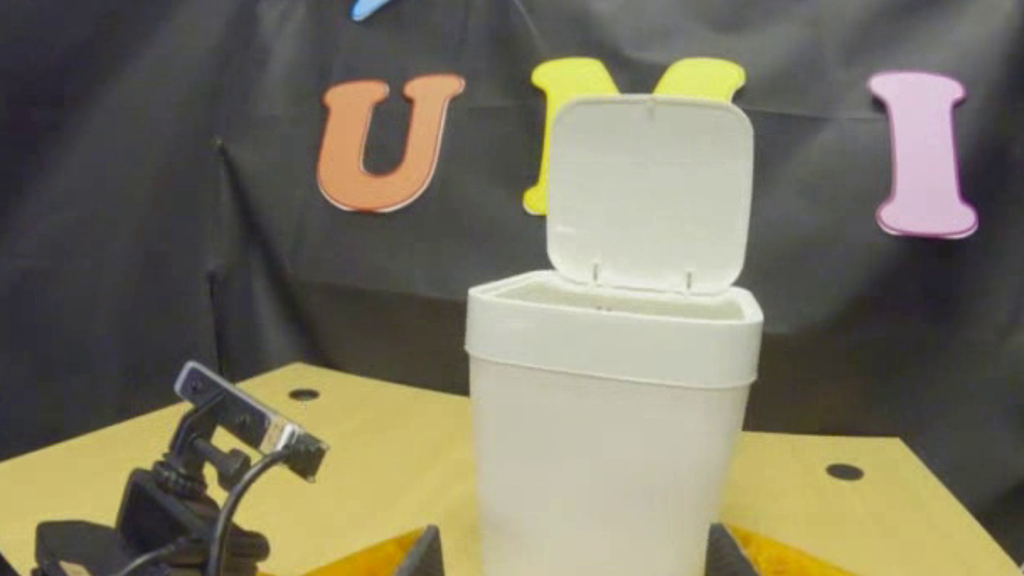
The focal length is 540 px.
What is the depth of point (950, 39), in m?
0.630
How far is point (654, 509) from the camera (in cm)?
34.9
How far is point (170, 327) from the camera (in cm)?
87.4
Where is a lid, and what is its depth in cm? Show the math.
Pixel: (654, 154)
Opposite edges: (548, 193), (750, 193)
Span in pixels = 750 - 548 = 202 px
True span ~ 19.6 cm
Distance = focal length * true span / span in pixels = 540 * 19.6 / 202 = 52.4 cm
